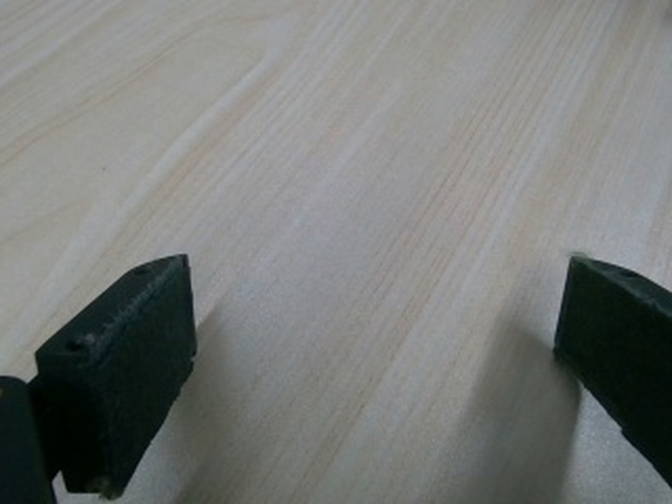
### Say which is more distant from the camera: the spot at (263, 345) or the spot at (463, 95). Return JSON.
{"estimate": "spot at (463, 95)"}

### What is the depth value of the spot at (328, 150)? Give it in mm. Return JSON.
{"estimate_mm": 129}

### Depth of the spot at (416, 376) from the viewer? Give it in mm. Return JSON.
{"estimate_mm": 100}

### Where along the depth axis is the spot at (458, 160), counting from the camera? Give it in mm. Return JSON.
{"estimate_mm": 127}

